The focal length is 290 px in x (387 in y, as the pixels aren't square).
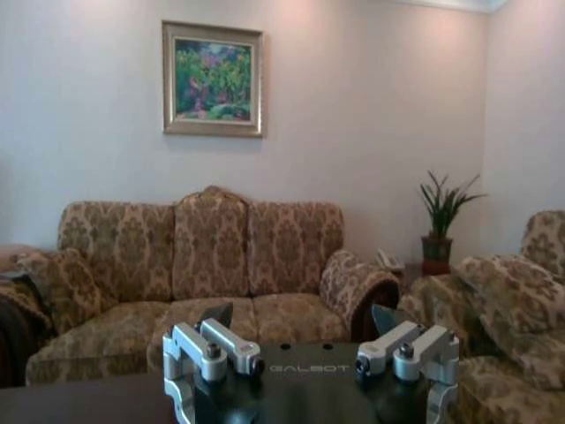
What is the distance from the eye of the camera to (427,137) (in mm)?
2732

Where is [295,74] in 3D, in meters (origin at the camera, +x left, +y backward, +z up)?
(-0.083, -2.467, 0.918)

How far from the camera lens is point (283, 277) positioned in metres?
2.12

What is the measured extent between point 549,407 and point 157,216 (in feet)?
7.16

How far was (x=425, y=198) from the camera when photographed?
8.979 ft

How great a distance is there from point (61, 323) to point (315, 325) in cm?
135.6

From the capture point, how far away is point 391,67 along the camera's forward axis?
2625mm

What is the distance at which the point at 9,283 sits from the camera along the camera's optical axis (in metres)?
1.44

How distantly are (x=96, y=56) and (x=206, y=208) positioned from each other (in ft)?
4.03

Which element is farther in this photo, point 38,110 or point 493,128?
point 493,128

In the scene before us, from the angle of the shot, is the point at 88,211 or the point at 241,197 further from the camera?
the point at 241,197

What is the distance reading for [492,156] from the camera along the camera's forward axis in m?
2.80

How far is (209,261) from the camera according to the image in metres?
2.07

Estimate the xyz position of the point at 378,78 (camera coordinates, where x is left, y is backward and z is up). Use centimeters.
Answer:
(-84.3, -260.5, 94.7)

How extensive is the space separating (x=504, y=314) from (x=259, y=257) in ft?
4.75

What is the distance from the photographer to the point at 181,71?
227.6 centimetres

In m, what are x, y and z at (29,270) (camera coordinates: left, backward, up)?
(1.359, -1.507, -0.214)

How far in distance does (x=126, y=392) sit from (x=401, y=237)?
240.7cm

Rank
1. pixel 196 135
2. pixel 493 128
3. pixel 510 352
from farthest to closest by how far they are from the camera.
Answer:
pixel 493 128, pixel 196 135, pixel 510 352

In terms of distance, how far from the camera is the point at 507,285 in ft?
4.28

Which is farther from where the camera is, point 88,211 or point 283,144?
point 283,144

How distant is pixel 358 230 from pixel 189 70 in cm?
177.5

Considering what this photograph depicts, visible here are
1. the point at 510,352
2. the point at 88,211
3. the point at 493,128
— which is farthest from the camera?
the point at 493,128
